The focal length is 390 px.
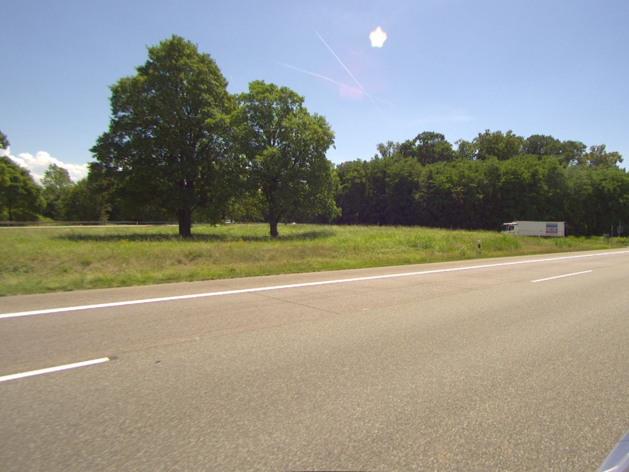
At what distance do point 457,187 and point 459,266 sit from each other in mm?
63714

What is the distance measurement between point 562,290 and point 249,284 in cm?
825

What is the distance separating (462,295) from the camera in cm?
903

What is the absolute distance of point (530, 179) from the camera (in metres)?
73.5

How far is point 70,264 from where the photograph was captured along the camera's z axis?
13747 mm

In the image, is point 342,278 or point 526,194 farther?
point 526,194

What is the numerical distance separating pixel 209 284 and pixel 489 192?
247ft

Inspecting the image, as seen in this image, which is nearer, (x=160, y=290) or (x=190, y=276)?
(x=160, y=290)

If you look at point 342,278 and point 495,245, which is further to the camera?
point 495,245

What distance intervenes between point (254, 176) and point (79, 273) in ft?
63.5

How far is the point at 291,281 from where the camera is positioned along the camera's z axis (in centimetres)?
1181

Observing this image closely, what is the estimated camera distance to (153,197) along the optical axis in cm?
3547

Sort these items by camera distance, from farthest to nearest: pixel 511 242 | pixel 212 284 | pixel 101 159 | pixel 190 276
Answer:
pixel 101 159, pixel 511 242, pixel 190 276, pixel 212 284

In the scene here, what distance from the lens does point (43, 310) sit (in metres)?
7.51

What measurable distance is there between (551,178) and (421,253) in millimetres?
70983

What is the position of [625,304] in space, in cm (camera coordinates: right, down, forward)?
(641, 136, 779)

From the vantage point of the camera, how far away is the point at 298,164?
35840 mm

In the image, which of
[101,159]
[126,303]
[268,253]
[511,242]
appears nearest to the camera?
[126,303]

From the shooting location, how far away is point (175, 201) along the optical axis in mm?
31606

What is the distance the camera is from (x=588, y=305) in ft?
25.4

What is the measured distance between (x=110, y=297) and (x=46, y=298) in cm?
135

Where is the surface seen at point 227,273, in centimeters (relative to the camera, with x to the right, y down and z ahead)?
(-287, 120, 1314)

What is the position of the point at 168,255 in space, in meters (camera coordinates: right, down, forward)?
(-6.06, 0.77, 16.48)
